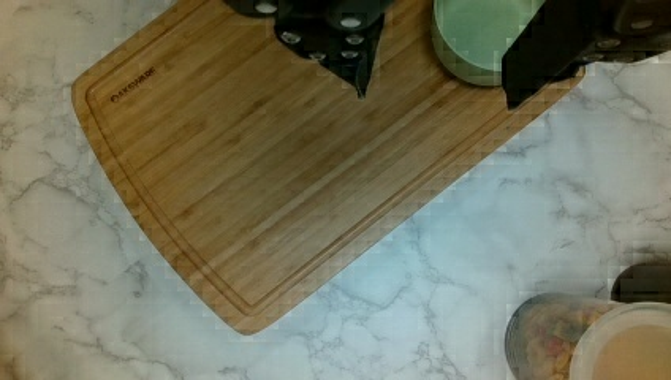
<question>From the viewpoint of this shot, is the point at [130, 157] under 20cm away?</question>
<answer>No.</answer>
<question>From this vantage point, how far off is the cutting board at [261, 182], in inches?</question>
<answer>17.5</answer>
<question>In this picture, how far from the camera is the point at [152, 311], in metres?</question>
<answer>0.448</answer>
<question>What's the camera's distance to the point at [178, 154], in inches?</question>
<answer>17.7</answer>
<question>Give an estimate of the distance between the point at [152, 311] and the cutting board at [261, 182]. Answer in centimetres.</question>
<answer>15.4</answer>
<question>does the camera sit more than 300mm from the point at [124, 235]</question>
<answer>Yes.</answer>
